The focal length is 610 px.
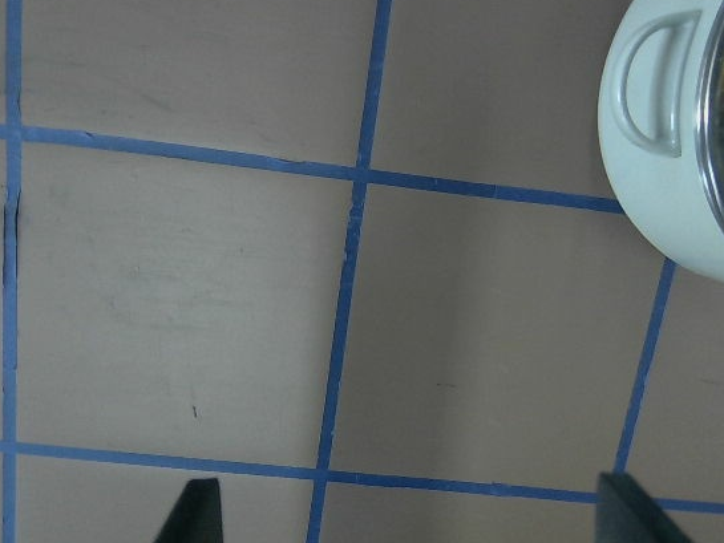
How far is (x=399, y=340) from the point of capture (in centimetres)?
46.7

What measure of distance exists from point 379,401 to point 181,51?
11.48 inches

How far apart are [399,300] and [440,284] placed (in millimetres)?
33

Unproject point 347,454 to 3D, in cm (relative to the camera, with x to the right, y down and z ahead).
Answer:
(-1.2, 14.5, 48.6)

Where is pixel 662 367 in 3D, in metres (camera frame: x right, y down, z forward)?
(0.235, 0.075, 0.484)

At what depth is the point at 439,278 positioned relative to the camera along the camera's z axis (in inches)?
18.02

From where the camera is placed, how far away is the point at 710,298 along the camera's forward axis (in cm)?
47.3

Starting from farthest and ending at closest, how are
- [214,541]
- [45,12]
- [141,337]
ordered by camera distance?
[141,337]
[45,12]
[214,541]

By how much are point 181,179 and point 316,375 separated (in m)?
0.175

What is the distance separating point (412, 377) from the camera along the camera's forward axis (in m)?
0.475

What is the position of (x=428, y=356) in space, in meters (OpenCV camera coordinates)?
(0.051, 0.065, 0.471)

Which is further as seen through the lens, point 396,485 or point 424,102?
point 396,485

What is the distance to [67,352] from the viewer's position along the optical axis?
1.494 feet

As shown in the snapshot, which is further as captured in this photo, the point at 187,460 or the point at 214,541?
the point at 187,460

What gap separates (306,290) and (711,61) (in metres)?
0.287

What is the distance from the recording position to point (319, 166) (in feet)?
1.425

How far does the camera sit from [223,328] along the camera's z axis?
0.458m

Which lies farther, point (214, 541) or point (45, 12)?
point (45, 12)

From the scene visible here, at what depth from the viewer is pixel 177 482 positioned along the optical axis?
0.484 metres

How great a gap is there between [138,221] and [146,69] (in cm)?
10.4

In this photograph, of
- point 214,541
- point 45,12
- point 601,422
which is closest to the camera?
point 214,541

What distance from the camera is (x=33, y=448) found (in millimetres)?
471

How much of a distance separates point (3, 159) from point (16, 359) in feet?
0.480
